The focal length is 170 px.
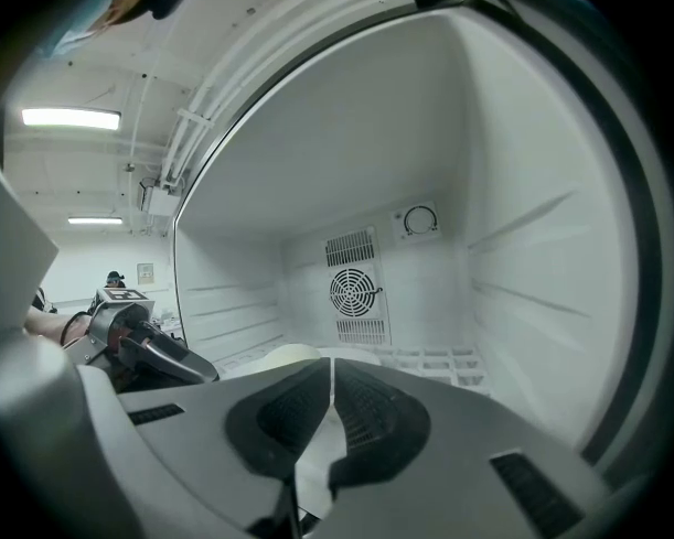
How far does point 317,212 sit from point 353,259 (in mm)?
97

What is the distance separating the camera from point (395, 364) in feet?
0.591

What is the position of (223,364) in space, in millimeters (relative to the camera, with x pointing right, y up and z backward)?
(-184, -154, -215)

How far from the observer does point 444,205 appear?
0.199 m

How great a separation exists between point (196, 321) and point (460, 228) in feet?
1.282

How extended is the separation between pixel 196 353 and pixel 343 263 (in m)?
0.279

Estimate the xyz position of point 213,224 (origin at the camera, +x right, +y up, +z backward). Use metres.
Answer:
(-0.195, 0.073, -0.223)

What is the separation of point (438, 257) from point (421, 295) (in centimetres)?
5.9

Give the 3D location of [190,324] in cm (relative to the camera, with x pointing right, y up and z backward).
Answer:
(-22.0, -8.2, -19.3)

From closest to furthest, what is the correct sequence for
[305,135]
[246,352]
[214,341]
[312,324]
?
[305,135] < [214,341] < [246,352] < [312,324]

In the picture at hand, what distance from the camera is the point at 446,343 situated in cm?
20.3

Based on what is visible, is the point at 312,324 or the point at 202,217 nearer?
the point at 202,217

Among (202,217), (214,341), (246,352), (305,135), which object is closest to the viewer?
(305,135)

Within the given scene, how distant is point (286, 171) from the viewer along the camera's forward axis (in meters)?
0.152

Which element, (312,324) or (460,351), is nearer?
(460,351)

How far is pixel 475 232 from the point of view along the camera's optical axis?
13.6 cm

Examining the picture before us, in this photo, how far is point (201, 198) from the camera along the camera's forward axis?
0.158 metres

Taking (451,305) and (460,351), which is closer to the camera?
(460,351)

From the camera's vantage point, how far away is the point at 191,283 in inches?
8.07

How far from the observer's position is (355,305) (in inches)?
10.51

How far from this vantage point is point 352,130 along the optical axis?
11.1 centimetres

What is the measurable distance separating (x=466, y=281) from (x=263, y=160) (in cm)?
26.5

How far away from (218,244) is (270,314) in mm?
170
